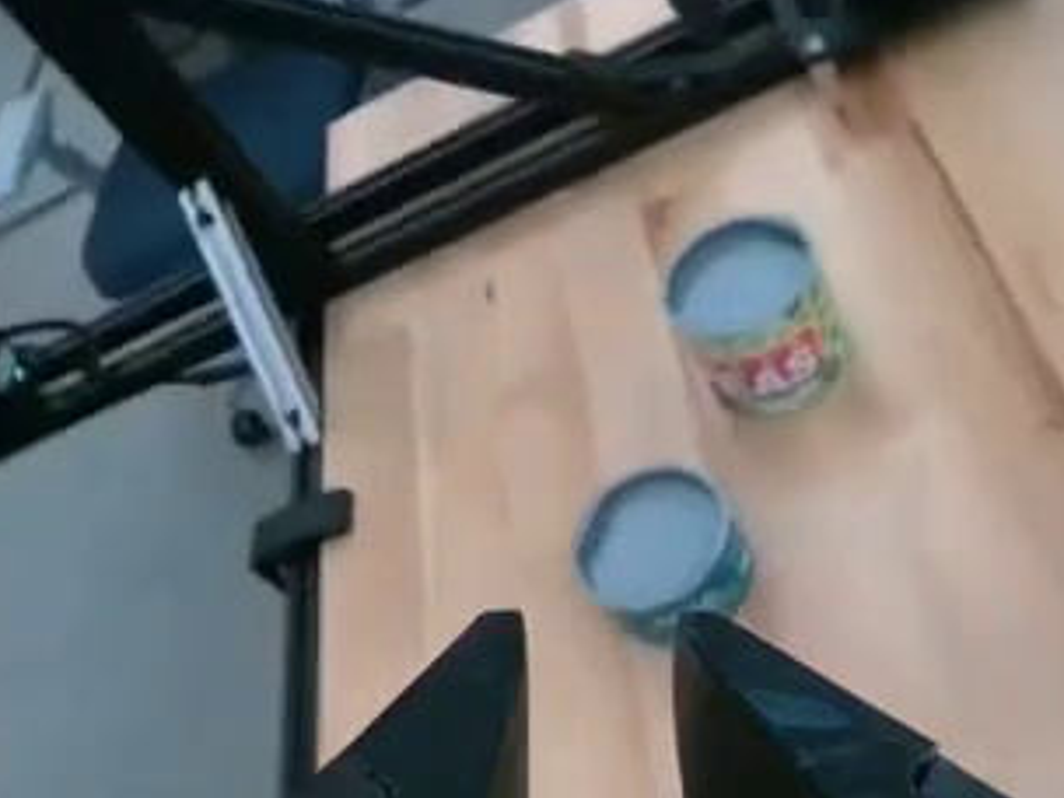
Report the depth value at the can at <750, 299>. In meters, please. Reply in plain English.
The can at <750, 299> sits 0.447 m from the camera.
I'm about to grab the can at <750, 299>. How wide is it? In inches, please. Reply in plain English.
A grasp on the can at <750, 299> requires a jaw opening of about 2.2 in.
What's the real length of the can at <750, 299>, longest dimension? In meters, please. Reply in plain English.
Judging from the image, the can at <750, 299> is about 0.082 m long.
